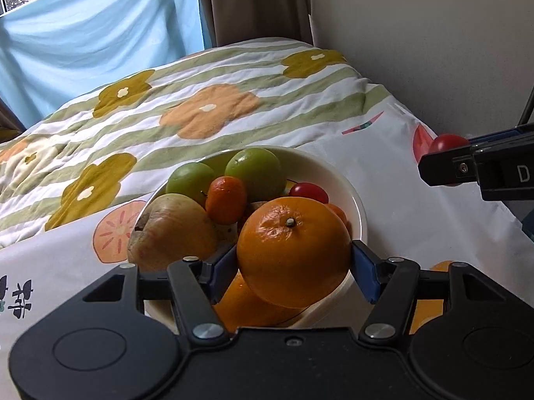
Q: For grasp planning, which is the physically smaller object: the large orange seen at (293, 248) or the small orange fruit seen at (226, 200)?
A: the small orange fruit
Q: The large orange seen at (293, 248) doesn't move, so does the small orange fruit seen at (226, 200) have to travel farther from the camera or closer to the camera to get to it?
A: closer
